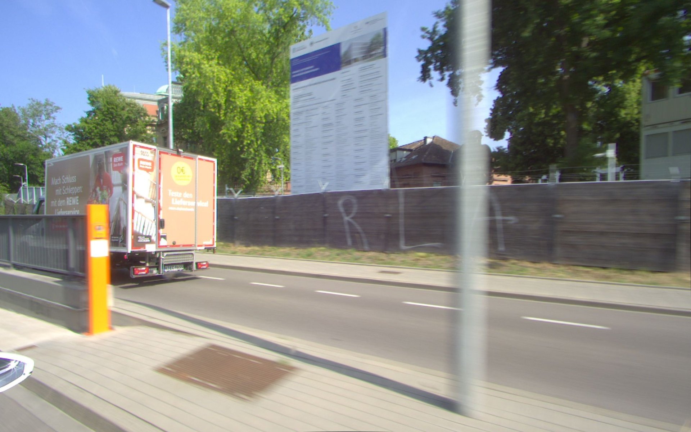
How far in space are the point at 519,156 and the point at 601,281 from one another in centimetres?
2347

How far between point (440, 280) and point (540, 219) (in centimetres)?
351

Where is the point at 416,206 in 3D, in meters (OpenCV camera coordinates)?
(2.26, -0.51, 11.34)

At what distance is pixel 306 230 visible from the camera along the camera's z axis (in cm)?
1371

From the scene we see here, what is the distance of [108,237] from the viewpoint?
15.4ft

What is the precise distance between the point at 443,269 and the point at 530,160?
82.5ft

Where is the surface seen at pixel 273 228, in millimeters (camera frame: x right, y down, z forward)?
(-3007, 239, 14609)

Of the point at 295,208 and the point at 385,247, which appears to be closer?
the point at 385,247

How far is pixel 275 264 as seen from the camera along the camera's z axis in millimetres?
10971

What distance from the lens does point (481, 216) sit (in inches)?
95.2

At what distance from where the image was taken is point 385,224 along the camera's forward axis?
1192 cm

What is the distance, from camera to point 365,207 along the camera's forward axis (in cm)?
1230

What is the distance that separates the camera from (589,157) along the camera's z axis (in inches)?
531

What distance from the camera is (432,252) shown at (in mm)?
11094

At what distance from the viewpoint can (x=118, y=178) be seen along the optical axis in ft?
24.5

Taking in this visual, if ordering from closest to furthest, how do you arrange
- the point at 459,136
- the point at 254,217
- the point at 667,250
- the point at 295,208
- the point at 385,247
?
1. the point at 459,136
2. the point at 667,250
3. the point at 385,247
4. the point at 295,208
5. the point at 254,217

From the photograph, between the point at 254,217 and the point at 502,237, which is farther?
the point at 254,217

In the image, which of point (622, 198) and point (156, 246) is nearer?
point (156, 246)

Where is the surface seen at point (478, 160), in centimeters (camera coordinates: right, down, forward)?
(89, -40, 237)

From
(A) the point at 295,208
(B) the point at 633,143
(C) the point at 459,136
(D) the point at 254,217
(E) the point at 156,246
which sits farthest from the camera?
(B) the point at 633,143

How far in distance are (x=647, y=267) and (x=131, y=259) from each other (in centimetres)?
1225

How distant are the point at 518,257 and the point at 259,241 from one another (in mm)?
9936

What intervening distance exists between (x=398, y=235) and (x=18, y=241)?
9375 millimetres
